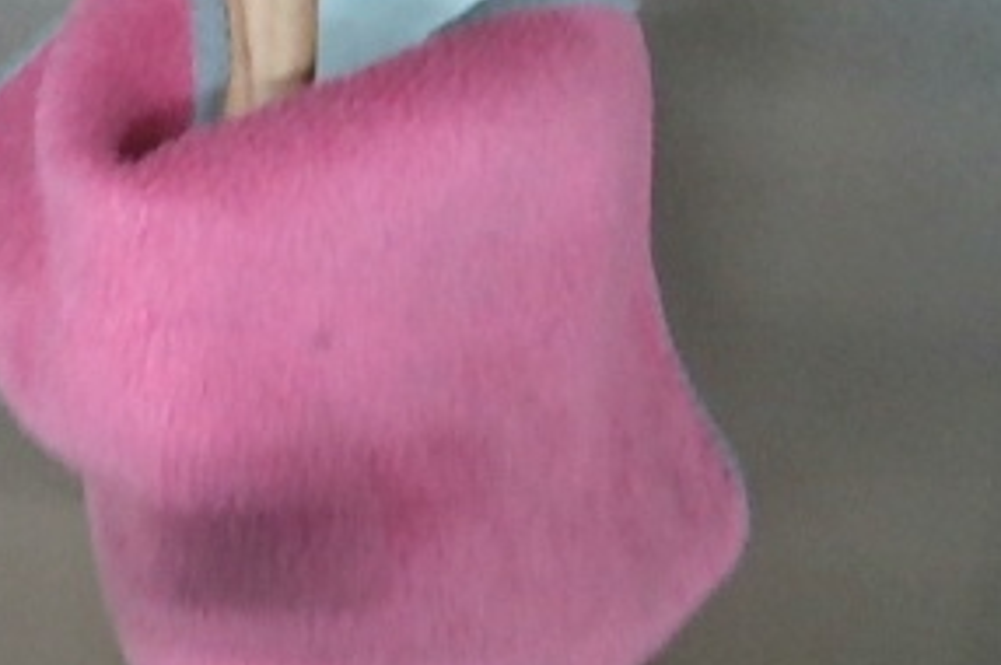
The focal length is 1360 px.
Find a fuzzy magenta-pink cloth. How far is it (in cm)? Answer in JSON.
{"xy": [337, 341], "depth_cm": 19.5}
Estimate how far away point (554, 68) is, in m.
0.205
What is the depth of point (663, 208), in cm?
33.4
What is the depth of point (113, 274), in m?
0.185
